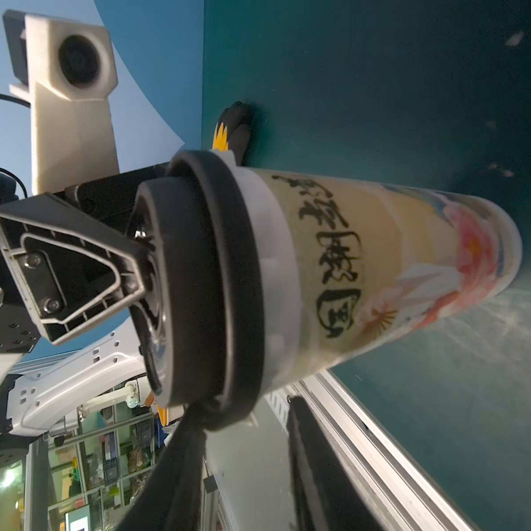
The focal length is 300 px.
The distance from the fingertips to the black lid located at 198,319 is 4.1 centimeters.
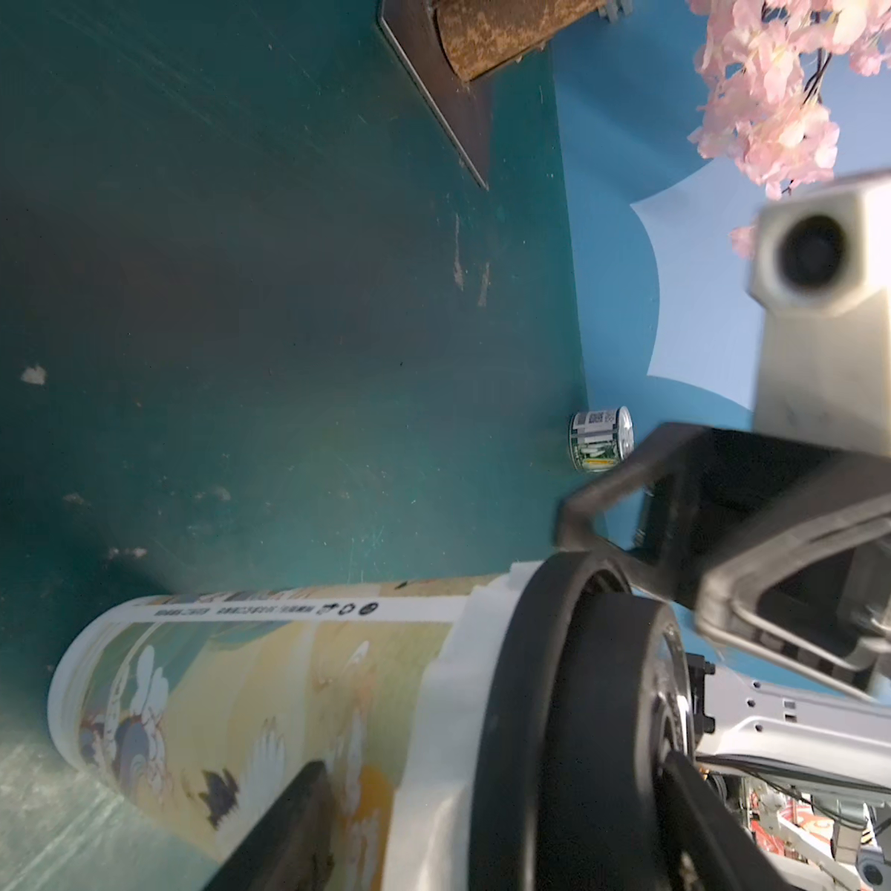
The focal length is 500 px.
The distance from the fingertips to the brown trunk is 41.7 centimeters.
